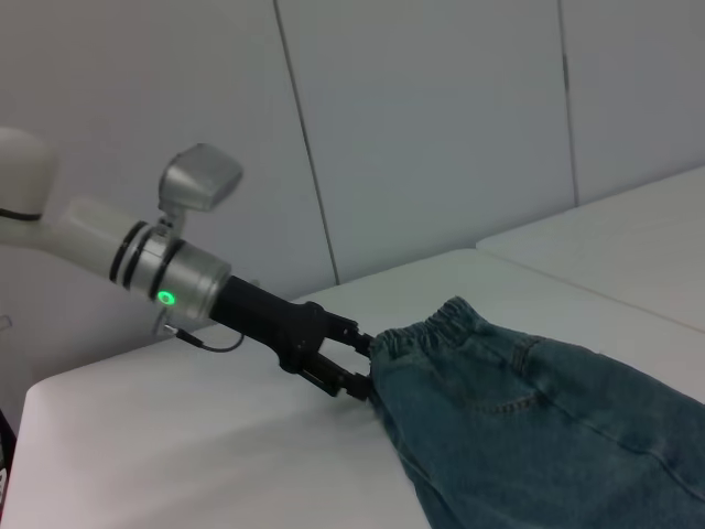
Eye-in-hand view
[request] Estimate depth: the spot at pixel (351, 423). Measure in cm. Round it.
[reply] Approximately 54 centimeters
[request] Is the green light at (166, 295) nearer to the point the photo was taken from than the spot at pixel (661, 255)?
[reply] Yes
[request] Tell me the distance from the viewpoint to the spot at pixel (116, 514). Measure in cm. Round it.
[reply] Approximately 49 centimeters
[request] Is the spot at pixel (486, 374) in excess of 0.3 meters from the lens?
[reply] Yes
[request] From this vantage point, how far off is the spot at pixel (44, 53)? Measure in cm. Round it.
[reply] Approximately 67 centimeters
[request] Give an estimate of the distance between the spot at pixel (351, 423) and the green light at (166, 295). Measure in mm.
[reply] Approximately 178 millimeters
